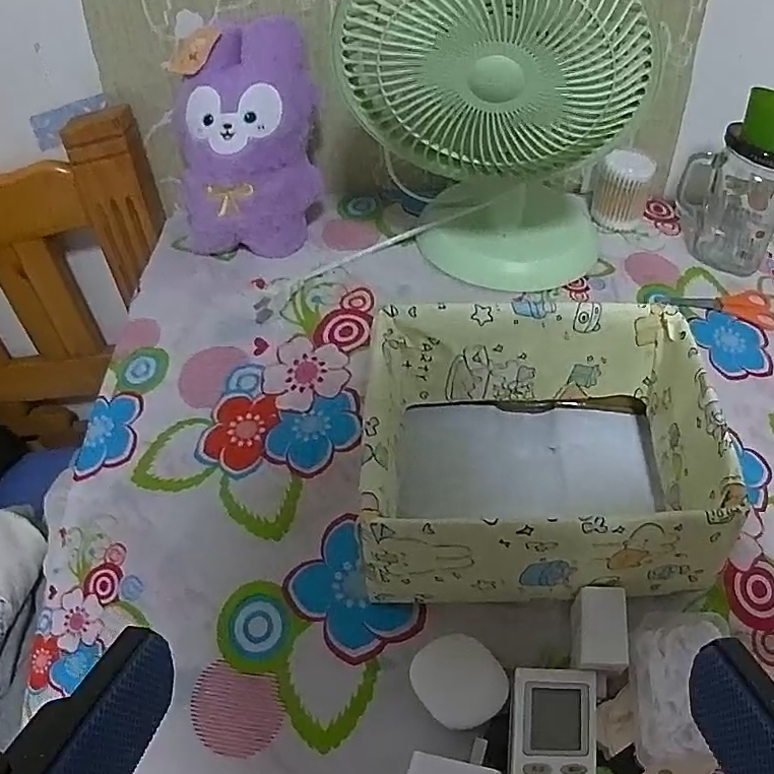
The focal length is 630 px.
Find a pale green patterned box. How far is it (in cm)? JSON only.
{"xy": [547, 557], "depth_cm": 30.2}
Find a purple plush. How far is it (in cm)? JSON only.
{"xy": [243, 153], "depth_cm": 47.5}
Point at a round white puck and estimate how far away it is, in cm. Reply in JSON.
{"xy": [455, 682], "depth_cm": 32.1}
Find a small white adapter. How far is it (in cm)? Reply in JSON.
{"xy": [597, 622], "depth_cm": 31.8}
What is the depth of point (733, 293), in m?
0.535
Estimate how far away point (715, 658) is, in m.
0.100
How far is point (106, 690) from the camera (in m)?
0.085
